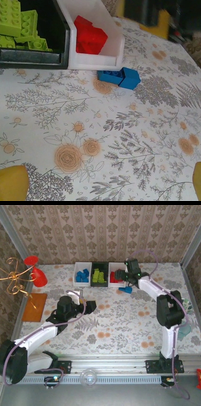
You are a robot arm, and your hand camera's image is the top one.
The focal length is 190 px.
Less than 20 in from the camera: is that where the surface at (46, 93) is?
Yes.
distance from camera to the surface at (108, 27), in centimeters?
40.8 cm.
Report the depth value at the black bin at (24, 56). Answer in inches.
11.4 in.
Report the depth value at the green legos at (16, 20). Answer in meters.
0.294 m.
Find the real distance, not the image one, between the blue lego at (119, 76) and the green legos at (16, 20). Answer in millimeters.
211 mm.
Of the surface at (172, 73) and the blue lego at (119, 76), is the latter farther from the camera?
No.
